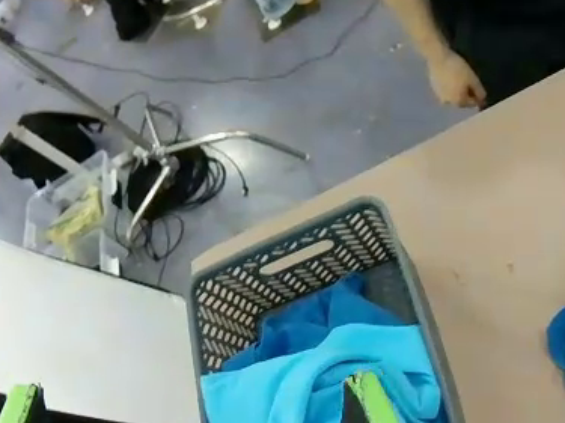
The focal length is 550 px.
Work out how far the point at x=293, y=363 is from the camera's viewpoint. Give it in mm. 380 millimeters.
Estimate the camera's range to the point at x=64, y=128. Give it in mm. 2347 millimeters.
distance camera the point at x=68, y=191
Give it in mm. 2352 millimeters.
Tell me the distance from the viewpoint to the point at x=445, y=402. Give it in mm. 390 millimeters.
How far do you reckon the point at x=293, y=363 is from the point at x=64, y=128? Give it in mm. 2261 millimeters.
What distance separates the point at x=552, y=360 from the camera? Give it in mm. 466 millimeters.
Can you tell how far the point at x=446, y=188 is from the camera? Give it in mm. 599 millimeters.
